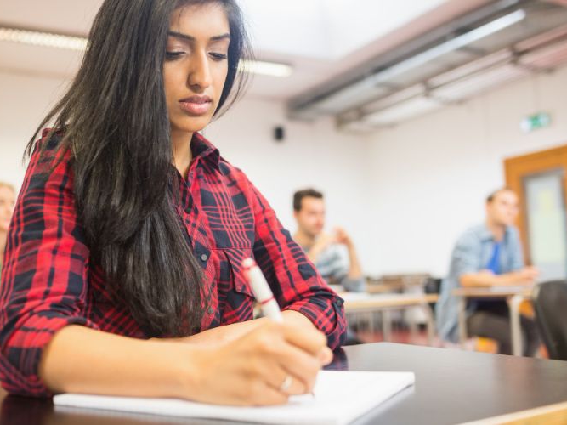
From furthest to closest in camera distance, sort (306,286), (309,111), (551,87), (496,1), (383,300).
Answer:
1. (309,111)
2. (551,87)
3. (496,1)
4. (383,300)
5. (306,286)

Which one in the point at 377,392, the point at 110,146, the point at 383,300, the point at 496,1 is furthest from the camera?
the point at 496,1

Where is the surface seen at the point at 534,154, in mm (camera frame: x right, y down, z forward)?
(2875, -668, 7035)

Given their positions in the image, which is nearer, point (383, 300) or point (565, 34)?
point (383, 300)

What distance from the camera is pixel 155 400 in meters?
0.65

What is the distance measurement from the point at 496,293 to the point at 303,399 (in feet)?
10.6

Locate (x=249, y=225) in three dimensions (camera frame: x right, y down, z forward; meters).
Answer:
(-0.06, 0.03, 1.16)

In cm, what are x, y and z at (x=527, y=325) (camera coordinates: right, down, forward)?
(155, 72, 389)

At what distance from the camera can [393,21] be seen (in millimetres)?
5930

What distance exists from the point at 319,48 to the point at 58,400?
642cm

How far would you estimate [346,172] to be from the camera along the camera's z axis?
30.7ft

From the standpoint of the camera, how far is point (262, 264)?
1.18 m

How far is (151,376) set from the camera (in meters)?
0.66

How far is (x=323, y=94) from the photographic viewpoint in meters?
7.64

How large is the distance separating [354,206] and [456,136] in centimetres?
196

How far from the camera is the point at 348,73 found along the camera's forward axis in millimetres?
7168

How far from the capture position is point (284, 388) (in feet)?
1.98

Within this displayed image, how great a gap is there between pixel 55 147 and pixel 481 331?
3.51 meters

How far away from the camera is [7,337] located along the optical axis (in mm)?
746

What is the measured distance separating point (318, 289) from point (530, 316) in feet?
11.3

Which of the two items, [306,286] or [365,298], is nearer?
[306,286]

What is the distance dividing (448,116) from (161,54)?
7.77m
